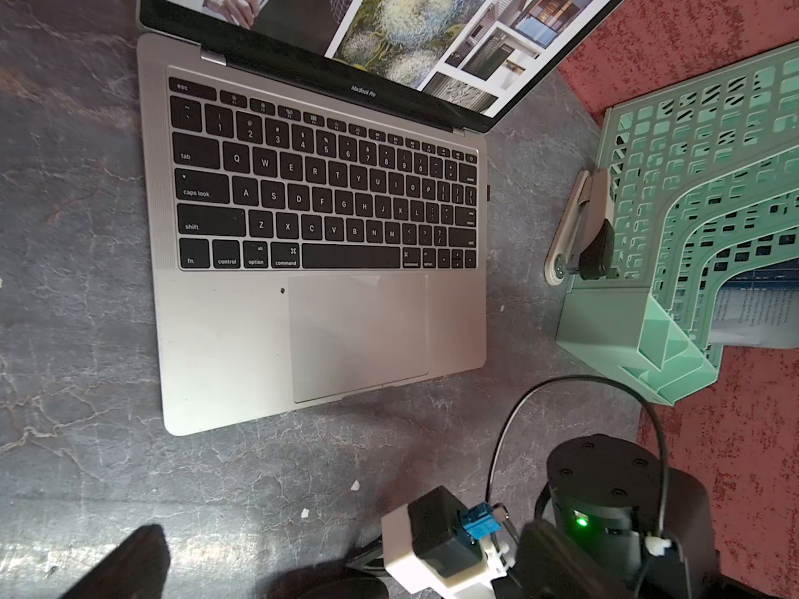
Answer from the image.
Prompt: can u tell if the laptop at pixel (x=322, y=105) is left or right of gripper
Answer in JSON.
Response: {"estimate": "left"}

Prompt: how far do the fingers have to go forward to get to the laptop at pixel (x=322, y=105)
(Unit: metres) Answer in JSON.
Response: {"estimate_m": 0.245}

